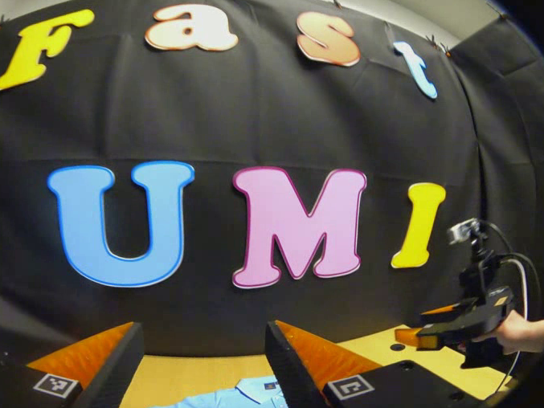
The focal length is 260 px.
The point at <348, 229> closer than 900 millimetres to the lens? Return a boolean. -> true
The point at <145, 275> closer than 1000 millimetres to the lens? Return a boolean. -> true
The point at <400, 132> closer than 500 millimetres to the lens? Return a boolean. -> false
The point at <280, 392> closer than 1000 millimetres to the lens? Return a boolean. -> true
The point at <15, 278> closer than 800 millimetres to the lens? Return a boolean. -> true
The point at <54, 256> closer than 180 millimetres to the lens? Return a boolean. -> false
